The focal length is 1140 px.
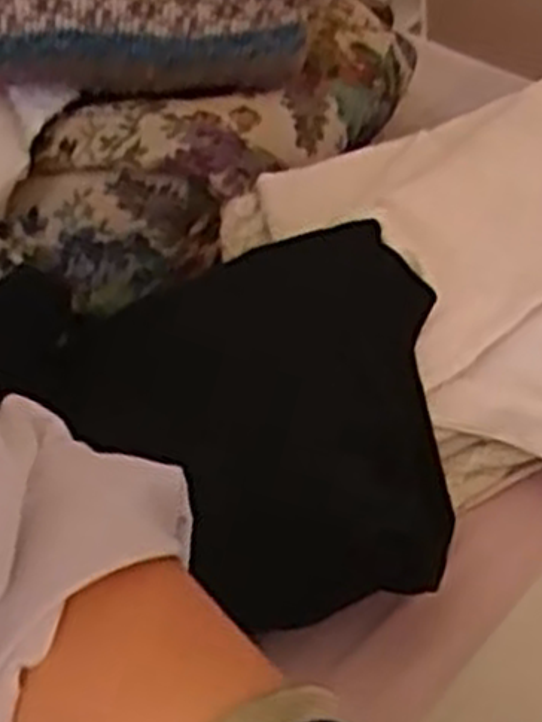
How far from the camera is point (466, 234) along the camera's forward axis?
62.0 cm

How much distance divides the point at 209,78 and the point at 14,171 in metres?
0.128

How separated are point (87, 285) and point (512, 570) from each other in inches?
12.57

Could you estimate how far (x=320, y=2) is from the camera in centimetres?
76.6

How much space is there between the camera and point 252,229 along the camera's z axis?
0.689 m

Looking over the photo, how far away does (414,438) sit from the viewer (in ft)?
1.884

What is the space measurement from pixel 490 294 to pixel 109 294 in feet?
0.807

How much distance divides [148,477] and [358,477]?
0.188 m

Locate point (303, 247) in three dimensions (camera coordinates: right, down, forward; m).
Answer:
(0.018, -0.062, 0.625)

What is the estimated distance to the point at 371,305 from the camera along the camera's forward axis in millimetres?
606

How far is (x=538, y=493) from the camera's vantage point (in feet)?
1.925

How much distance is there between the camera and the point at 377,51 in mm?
787

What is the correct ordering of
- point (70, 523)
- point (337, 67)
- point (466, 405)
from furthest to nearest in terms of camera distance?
point (337, 67)
point (466, 405)
point (70, 523)

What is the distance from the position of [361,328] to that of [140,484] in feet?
0.836

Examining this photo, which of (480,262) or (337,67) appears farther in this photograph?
(337,67)

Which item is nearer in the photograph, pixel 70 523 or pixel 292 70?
pixel 70 523

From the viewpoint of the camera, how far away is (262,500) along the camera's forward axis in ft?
1.934

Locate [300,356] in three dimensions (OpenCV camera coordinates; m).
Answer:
(0.016, -0.003, 0.611)

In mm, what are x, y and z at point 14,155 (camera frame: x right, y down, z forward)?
(-150, -122, 683)

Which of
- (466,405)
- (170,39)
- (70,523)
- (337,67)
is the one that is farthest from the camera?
(337,67)

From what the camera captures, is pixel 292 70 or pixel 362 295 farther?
pixel 292 70

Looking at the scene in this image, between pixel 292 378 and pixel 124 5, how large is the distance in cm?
23.9

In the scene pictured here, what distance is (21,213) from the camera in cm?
73.2
